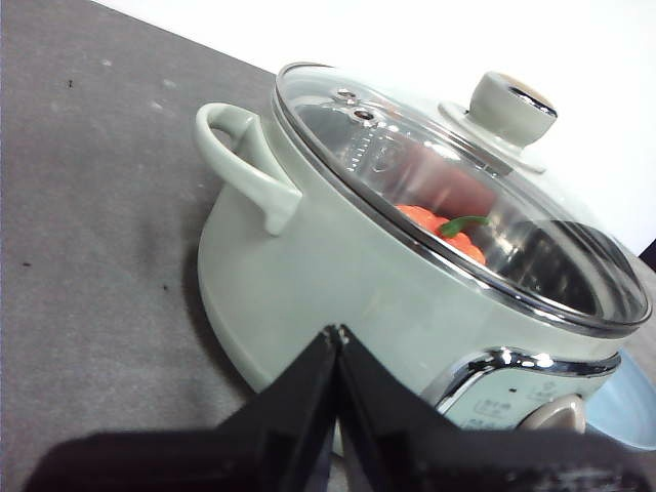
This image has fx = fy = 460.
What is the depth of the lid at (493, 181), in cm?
30.0
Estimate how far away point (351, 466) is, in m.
0.102
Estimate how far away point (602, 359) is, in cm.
21.7
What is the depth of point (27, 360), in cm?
21.2
